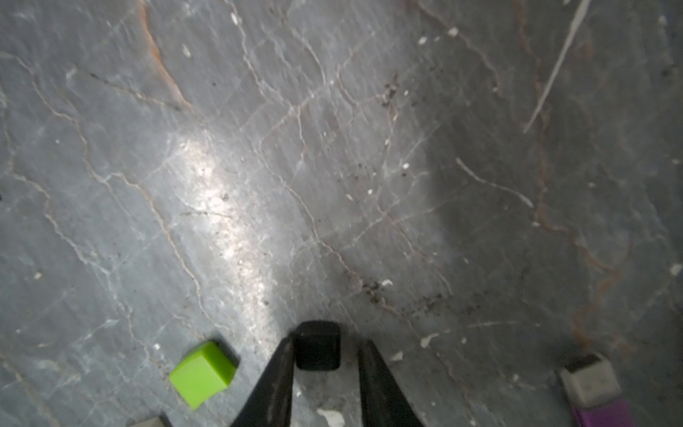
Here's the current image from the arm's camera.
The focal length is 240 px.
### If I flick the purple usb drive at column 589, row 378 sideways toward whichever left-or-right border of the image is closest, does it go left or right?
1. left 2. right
2

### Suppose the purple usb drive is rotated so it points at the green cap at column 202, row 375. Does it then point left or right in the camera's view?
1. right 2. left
2

